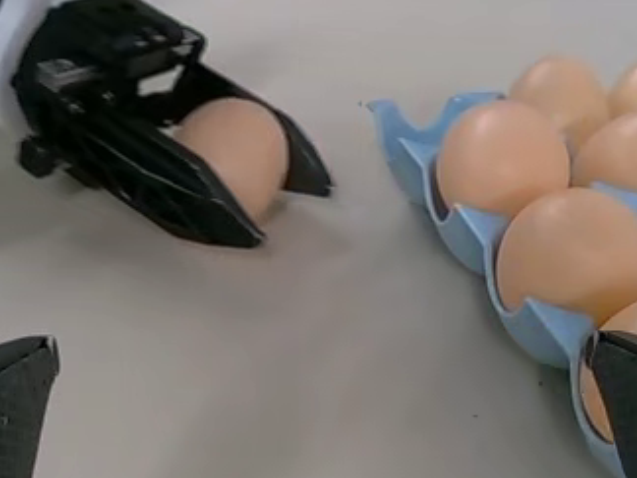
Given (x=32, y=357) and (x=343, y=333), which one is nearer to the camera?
(x=32, y=357)

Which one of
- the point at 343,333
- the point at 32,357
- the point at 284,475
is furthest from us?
the point at 343,333

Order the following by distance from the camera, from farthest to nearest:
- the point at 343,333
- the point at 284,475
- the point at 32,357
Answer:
the point at 343,333, the point at 284,475, the point at 32,357

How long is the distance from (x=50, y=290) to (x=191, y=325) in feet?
0.17

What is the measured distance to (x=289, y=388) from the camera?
0.23 meters

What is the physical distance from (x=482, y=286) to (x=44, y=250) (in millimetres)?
156

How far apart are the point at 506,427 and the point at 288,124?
0.14 meters

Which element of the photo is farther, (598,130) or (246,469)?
(598,130)

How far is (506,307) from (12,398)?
16.8cm

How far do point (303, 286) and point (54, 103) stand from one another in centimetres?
10.5

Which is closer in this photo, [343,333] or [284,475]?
[284,475]

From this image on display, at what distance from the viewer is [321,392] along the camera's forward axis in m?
0.23

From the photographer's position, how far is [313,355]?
0.24 metres

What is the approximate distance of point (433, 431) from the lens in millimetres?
217

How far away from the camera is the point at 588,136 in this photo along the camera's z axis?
30.6 cm

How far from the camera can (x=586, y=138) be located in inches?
12.05

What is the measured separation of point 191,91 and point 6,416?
0.751 ft

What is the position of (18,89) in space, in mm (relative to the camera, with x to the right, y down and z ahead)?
(-103, -51, 266)

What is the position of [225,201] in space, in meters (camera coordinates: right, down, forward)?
(-0.031, -0.012, 0.253)

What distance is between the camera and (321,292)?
26.6 cm

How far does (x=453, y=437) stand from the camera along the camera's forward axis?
21.6 centimetres

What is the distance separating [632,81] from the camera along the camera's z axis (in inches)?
13.15

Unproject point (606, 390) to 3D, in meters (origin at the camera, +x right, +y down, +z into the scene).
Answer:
(0.038, 0.020, 0.103)
